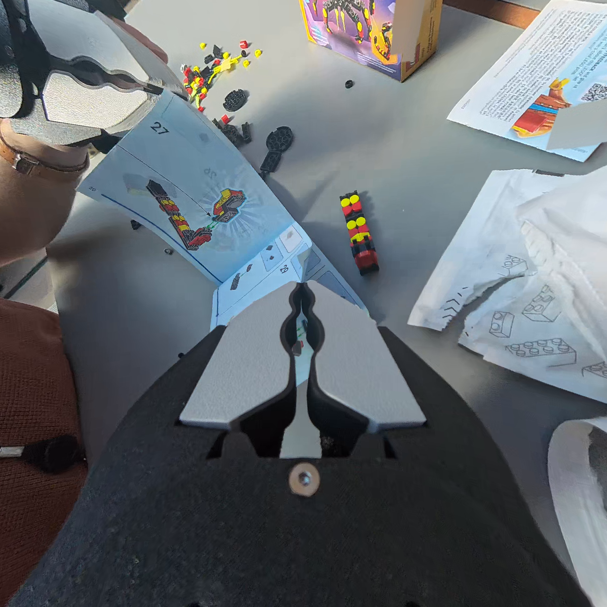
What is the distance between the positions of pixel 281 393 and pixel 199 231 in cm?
18.5

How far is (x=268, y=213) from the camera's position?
8.67 inches

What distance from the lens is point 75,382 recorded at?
30.4cm

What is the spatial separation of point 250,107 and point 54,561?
15.91 inches

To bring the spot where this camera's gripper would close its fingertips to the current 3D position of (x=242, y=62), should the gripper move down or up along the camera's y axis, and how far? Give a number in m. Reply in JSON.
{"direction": "up", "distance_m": 0.318}

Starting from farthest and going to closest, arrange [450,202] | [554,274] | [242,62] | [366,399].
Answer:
1. [242,62]
2. [450,202]
3. [554,274]
4. [366,399]

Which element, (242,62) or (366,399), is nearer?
(366,399)

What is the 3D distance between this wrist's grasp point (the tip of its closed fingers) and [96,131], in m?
0.174

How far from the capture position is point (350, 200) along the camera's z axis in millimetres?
226

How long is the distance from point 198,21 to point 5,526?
2.261ft

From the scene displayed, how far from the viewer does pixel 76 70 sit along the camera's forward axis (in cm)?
16.5

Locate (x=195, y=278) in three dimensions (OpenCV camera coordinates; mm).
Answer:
(-119, -28, 280)

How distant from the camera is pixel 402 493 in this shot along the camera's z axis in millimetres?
48

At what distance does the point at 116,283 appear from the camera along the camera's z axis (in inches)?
12.80

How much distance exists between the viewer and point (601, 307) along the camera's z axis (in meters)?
0.116

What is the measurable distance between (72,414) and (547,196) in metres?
0.441

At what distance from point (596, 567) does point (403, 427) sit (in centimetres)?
16.1

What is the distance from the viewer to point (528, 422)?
0.153 metres

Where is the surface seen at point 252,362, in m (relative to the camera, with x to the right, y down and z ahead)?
(-0.016, 0.018, 0.079)

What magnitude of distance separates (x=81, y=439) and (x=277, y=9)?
0.599m

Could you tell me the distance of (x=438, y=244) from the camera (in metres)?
0.199

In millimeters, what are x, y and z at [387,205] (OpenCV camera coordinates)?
(74, -85, 222)

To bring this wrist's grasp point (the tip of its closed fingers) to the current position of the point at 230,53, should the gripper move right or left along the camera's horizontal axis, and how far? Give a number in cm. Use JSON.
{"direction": "left", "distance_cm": 10.5}

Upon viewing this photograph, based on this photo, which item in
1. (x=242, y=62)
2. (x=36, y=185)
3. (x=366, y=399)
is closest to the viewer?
(x=366, y=399)

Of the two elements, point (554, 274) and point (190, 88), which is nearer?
point (554, 274)

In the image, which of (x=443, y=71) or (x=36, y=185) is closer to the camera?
(x=443, y=71)

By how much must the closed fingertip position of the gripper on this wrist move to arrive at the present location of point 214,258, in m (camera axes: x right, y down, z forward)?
(-0.079, -0.030, 0.085)
